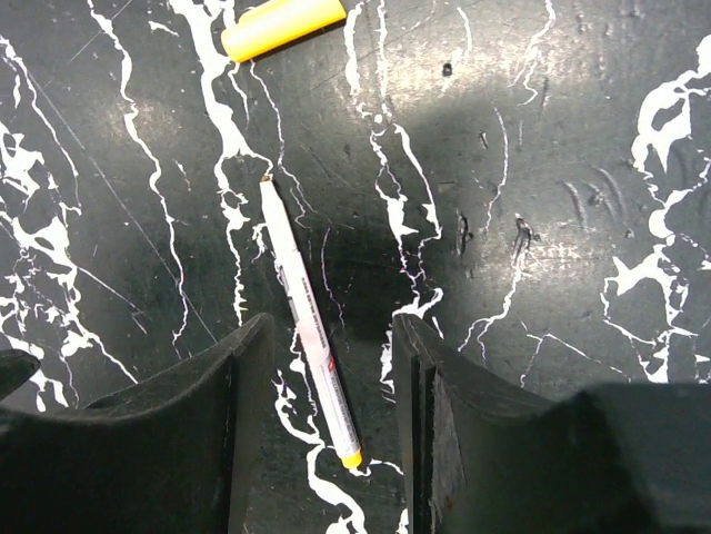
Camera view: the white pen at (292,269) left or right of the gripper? left
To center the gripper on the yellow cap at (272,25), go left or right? left
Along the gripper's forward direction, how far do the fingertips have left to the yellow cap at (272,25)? 0.071 m
